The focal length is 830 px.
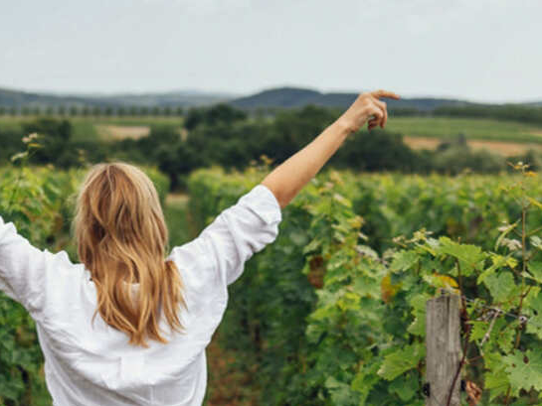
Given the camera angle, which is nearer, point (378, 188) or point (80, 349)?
point (80, 349)

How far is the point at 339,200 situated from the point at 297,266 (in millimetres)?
1579

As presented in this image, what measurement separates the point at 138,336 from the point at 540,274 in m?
1.69

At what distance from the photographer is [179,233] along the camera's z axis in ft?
88.7

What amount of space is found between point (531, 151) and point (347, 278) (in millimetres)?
56776

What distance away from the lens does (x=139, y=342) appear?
7.41 feet

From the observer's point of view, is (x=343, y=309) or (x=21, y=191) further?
(x=21, y=191)

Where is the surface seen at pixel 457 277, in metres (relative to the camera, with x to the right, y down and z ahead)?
(0.78, 0.31, 3.71)

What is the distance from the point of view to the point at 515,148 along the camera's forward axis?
66.4 meters

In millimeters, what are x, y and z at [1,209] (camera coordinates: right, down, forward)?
(-1972, 55, 5903)

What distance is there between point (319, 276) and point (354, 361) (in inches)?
78.9

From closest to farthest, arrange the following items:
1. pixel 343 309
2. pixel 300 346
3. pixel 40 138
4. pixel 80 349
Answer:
pixel 80 349, pixel 343 309, pixel 40 138, pixel 300 346

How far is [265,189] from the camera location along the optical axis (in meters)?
2.61

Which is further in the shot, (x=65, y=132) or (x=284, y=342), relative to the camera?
(x=65, y=132)

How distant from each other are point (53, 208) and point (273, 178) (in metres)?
8.00

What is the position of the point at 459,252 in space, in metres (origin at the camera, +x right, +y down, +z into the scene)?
(0.73, 0.19, 3.46)

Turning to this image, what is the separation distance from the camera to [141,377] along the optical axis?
223cm

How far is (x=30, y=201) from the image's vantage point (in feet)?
21.0

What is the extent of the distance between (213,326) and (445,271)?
1.59 metres

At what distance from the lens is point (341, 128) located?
9.37ft

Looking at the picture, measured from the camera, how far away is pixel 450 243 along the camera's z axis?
344 cm

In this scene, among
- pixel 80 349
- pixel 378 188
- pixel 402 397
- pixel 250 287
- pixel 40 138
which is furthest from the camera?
pixel 378 188

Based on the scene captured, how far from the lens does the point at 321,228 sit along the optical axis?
6846mm
